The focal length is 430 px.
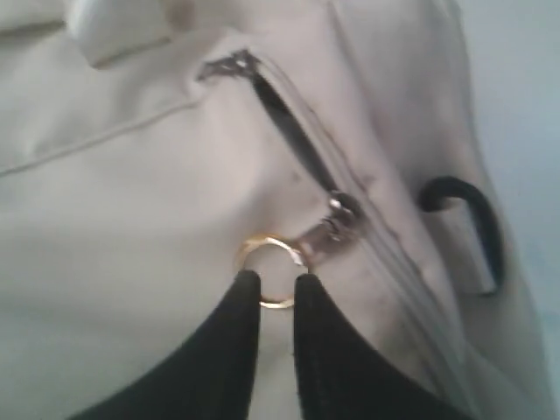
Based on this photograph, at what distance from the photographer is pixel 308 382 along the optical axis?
9.1 cm

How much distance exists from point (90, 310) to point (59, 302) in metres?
0.012

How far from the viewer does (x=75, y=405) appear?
0.524 feet

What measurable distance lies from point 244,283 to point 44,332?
0.102 m

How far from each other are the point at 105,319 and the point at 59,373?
0.078 feet

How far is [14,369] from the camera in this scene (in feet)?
0.522

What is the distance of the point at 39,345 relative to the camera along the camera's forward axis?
6.39 inches

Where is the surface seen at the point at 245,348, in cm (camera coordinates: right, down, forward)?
(-0.6, 3.0, 8.3)

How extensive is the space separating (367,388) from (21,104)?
0.192 metres

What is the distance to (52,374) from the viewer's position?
0.161 metres

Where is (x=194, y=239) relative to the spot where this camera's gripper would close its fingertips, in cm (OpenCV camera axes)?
(-3.4, -1.3, 5.8)

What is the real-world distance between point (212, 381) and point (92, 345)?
11.8 centimetres

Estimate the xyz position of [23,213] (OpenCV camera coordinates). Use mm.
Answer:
(-104, 8, 177)

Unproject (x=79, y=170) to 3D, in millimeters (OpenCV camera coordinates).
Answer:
(-86, -10, 187)

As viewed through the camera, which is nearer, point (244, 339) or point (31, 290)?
point (244, 339)

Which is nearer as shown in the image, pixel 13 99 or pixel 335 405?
pixel 335 405

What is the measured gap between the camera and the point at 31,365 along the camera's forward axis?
160mm

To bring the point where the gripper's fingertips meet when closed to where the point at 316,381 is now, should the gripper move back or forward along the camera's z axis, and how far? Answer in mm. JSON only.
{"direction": "back", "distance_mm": 41}

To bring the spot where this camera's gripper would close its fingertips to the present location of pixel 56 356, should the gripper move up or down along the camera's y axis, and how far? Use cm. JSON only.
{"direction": "down", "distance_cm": 2.9}

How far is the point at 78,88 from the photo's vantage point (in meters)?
0.200

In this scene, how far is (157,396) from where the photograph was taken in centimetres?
6.2

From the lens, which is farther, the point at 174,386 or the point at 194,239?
the point at 194,239

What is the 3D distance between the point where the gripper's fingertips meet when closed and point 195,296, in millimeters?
65

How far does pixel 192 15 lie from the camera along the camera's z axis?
20.2cm
